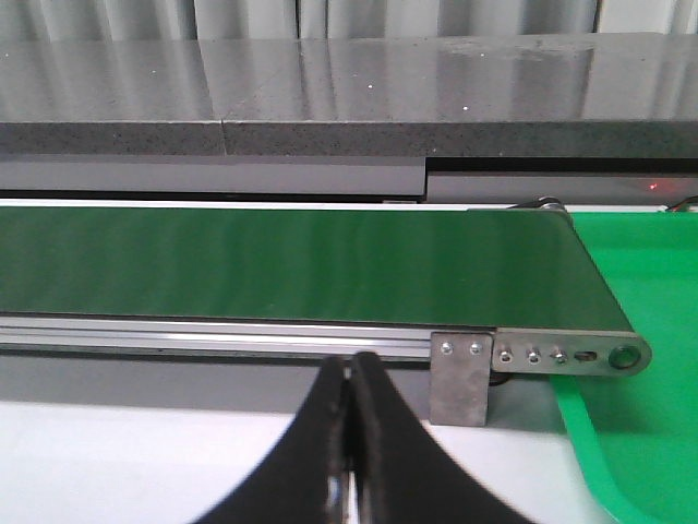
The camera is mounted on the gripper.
The distance between the lens and the spot at pixel (614, 490) is 0.26 meters.
The 3D distance between the spot at pixel (223, 140) and the spot at pixel (458, 314) comes to 0.38 meters.
The actual distance between the spot at pixel (638, 352) and the spot at pixel (105, 411) is close to 0.32 meters.
The estimated depth of the spot at pixel (458, 314) from the camera is 0.31 meters.
The actual distance between the spot at pixel (398, 502) and the spot at pixel (614, 490) is close to 0.24 meters.
From the viewpoint of this photo, the spot at pixel (638, 352) is 0.29 meters away.
